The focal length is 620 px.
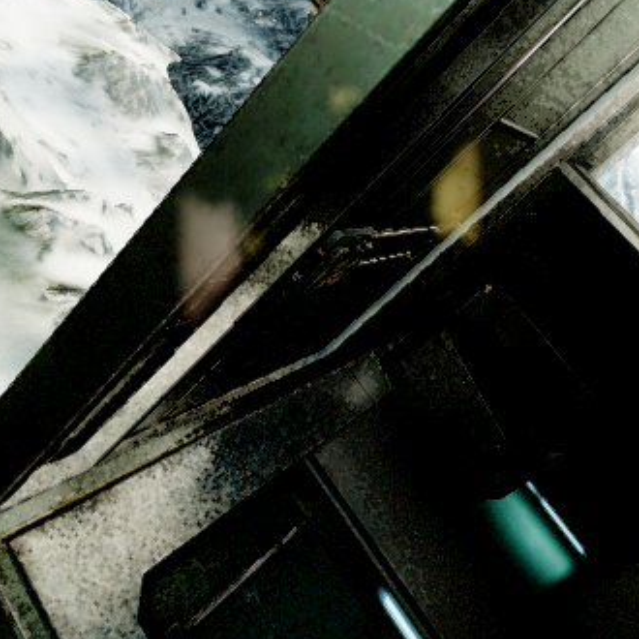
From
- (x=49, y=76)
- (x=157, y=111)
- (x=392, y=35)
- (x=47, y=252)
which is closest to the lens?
(x=392, y=35)

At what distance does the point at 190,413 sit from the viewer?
187cm

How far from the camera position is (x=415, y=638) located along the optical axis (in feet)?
7.47

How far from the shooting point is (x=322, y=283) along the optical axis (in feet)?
4.47

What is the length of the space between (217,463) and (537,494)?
7.01 ft

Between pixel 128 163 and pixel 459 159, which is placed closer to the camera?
pixel 459 159

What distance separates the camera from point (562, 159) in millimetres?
2232

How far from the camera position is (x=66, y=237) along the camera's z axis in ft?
17.0

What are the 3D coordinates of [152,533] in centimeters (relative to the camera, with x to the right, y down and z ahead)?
(-45, 57, 185)

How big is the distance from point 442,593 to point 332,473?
605mm

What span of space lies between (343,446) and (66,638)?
50.9 inches

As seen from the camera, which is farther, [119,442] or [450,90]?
[119,442]

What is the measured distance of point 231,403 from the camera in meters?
2.05

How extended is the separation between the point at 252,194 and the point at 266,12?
13333mm

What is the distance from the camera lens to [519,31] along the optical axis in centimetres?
90

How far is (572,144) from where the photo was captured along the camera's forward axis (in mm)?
2080

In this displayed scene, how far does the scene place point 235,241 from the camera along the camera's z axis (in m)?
0.92

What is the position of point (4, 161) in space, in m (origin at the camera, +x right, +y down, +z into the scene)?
(-2.97, -1.53, 5.86)

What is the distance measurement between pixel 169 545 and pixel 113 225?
4415 mm

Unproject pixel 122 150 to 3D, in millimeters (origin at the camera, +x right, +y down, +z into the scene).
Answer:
(-2411, -2128, 7540)

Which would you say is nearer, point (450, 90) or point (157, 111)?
point (450, 90)

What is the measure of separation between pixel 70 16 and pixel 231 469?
29.4ft

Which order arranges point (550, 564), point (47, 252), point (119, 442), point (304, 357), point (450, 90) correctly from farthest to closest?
point (47, 252) → point (550, 564) → point (304, 357) → point (119, 442) → point (450, 90)
